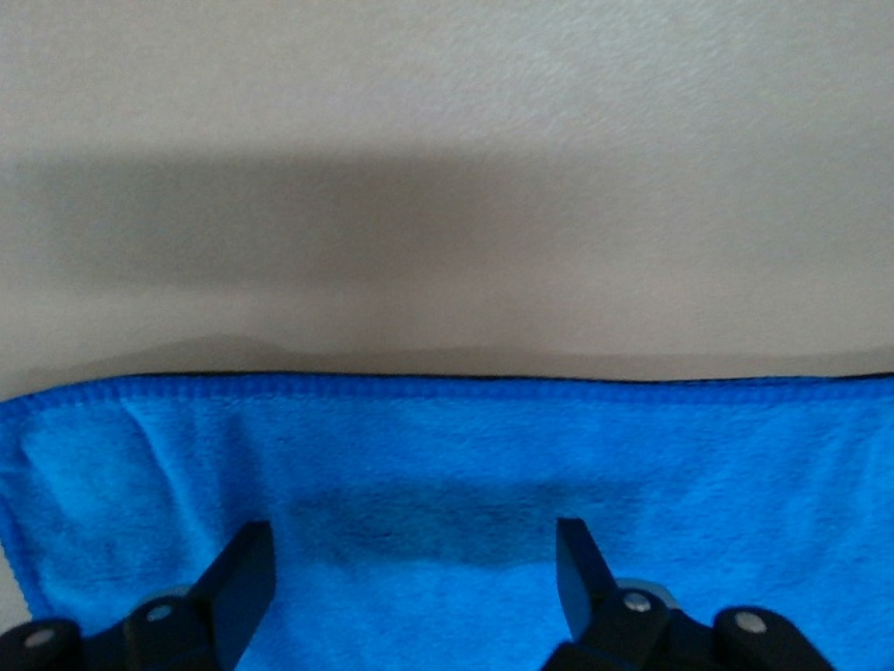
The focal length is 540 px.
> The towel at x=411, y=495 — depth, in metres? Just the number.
0.157
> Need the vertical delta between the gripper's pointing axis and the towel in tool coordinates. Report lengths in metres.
0.015 up
